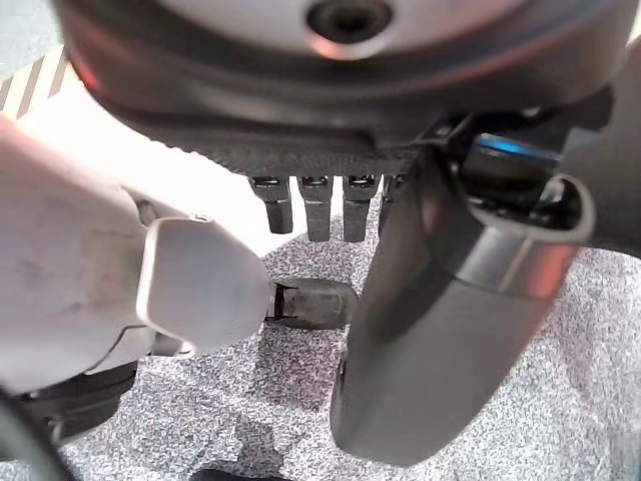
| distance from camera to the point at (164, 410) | 42.1 centimeters. |
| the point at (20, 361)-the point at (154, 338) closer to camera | The point at (20, 361). |
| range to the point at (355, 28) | 4.2 centimeters. |
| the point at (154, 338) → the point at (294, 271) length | 32.5 centimeters. |
